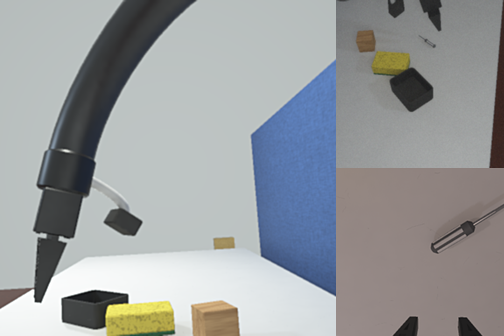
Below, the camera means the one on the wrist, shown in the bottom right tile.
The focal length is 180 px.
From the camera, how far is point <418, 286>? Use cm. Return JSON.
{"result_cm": 21.4}
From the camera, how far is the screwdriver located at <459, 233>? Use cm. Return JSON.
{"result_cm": 16.0}
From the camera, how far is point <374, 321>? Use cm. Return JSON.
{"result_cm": 25.4}
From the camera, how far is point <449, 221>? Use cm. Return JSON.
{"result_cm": 16.7}
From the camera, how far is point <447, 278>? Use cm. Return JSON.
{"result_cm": 20.5}
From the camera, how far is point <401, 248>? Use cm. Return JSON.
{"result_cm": 18.7}
